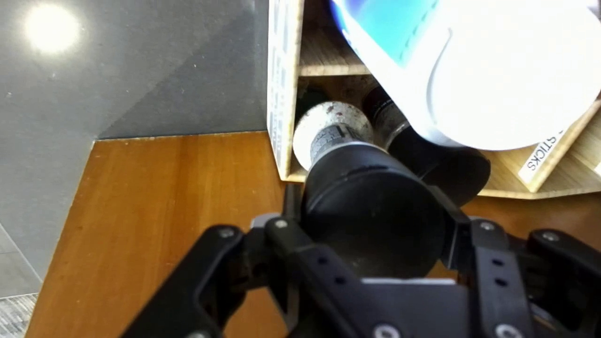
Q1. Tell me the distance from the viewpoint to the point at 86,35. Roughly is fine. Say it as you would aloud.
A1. twenty-seven centimetres

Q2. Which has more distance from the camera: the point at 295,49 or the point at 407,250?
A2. the point at 295,49

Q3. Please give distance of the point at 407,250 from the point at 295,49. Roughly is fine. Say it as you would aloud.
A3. fifteen centimetres

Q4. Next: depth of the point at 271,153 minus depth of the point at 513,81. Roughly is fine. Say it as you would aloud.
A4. twenty-one centimetres

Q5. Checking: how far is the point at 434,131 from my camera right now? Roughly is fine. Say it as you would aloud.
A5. fifteen centimetres

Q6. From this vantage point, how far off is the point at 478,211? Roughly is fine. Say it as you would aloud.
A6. thirty centimetres

